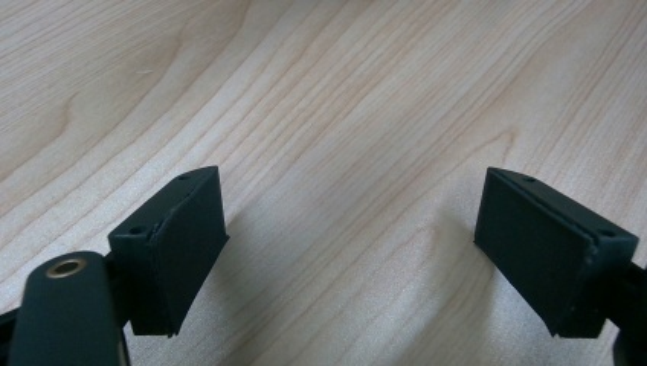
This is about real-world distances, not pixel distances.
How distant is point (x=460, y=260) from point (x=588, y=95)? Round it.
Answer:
That's roughly 9 cm.
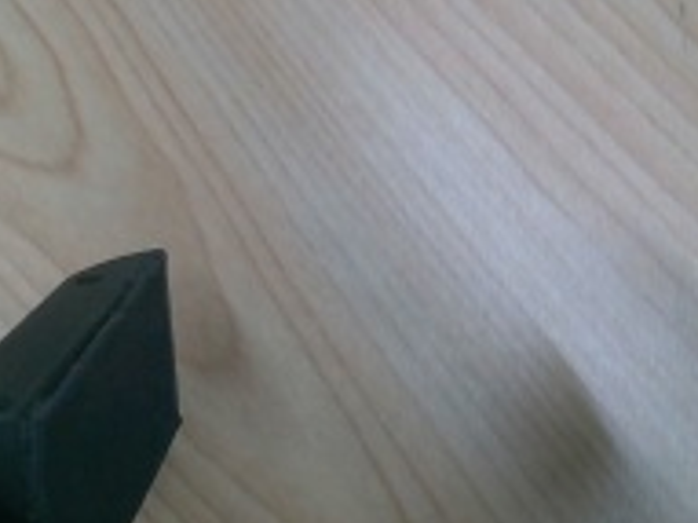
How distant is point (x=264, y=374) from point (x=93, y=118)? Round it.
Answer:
That's roughly 4 cm.
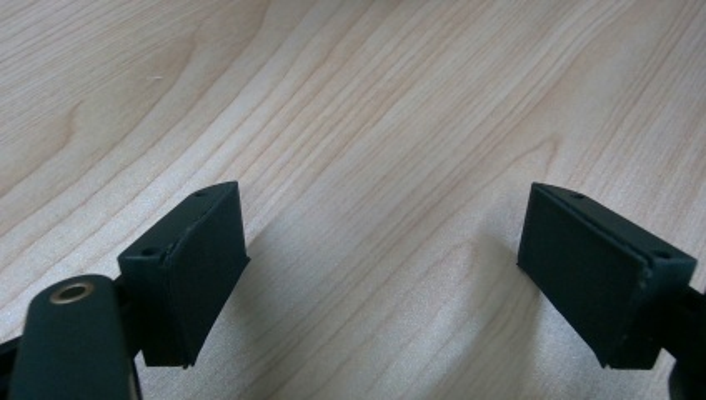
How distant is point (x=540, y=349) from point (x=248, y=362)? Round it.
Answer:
That's roughly 7 cm.
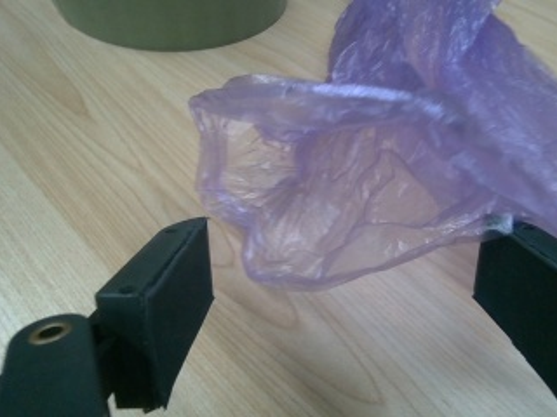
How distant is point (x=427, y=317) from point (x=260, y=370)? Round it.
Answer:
That's roughly 7 cm.
